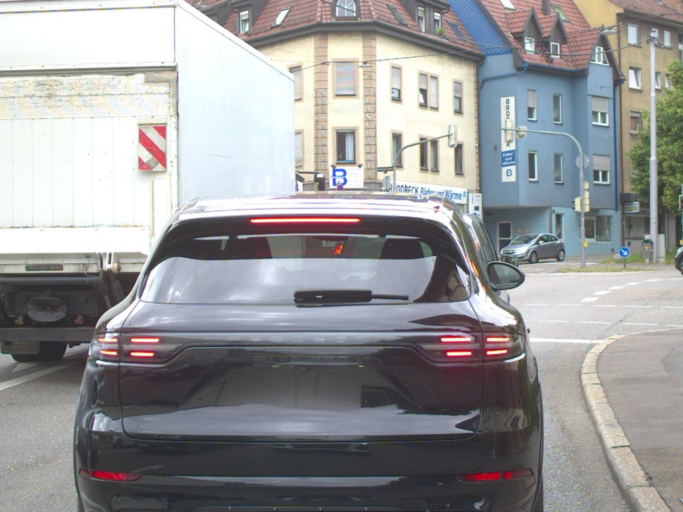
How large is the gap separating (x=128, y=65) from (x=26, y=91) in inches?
38.7

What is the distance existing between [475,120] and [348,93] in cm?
1061

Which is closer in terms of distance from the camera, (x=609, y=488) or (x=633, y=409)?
(x=609, y=488)

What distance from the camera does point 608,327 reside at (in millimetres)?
21061

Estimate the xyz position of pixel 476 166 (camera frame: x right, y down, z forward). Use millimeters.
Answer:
(7120, -4695, 77223)

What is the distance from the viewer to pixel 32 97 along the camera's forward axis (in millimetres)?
13319

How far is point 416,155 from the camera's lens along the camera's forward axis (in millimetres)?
71579

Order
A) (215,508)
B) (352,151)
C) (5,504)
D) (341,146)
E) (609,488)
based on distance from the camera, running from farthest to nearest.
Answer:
1. (352,151)
2. (341,146)
3. (609,488)
4. (5,504)
5. (215,508)

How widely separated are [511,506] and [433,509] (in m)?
0.31

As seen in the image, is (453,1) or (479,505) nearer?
(479,505)

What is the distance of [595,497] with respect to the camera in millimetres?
8091

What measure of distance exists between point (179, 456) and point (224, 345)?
0.46 meters

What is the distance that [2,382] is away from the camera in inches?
548

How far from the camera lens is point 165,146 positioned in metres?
13.1

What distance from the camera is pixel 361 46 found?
69.1 metres

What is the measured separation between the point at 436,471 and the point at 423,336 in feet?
1.69

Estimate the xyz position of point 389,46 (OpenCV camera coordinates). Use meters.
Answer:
(2.28, -9.91, 69.53)

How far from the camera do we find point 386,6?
69593 mm

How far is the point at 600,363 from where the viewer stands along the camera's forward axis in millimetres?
14719

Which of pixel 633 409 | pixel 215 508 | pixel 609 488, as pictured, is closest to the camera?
pixel 215 508

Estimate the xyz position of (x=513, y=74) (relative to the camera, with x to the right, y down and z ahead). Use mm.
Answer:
(9180, -9653, 78173)

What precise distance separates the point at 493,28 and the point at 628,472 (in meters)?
72.0

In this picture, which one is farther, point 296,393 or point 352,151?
point 352,151
